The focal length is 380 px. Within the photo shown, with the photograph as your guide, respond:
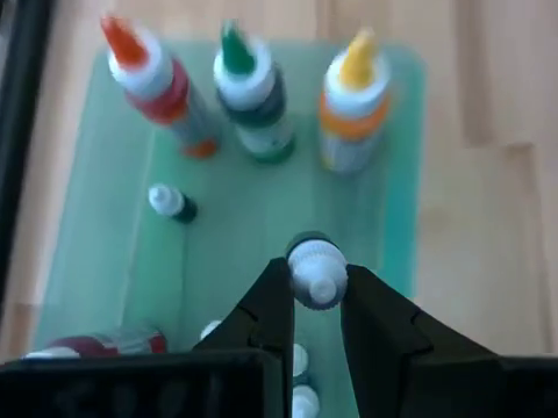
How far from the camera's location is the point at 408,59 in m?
0.27

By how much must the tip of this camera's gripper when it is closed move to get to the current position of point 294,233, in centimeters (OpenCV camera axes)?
(-0.2, -0.3, 14.1)

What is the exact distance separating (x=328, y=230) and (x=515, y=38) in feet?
0.62

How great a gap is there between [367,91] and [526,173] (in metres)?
0.15

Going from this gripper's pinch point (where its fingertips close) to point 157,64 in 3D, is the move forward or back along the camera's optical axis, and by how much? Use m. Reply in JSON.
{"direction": "forward", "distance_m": 0.065}

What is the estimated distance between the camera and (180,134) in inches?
8.97

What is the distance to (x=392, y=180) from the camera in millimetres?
249

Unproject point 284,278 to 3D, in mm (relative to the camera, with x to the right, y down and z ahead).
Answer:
(1, 17, 92)

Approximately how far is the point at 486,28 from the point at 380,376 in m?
0.28

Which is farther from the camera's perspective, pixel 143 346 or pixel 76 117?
pixel 76 117

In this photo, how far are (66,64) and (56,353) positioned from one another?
239 mm

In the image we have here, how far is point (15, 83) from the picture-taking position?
0.28 metres

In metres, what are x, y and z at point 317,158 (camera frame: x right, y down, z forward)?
(0.027, -0.035, 0.259)

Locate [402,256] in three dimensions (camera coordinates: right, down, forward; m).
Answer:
(0.079, 0.030, 0.238)

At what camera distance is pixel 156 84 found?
0.18 meters

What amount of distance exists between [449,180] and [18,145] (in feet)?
1.01

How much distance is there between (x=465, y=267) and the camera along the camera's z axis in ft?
0.76

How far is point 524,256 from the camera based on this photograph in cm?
22.9

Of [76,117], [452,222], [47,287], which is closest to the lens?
[452,222]

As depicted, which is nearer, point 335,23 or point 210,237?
point 210,237

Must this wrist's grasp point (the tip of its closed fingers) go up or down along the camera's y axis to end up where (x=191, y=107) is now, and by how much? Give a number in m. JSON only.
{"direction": "up", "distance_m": 0.076}

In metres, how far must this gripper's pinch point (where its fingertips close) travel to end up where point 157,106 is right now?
0.13

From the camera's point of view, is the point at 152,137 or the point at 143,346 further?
the point at 152,137

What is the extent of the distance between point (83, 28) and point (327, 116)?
24.3cm

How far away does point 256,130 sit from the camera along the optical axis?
0.666 feet

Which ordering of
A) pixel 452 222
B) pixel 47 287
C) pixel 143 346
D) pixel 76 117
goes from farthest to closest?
1. pixel 76 117
2. pixel 47 287
3. pixel 452 222
4. pixel 143 346

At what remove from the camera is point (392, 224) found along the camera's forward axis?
0.798 feet
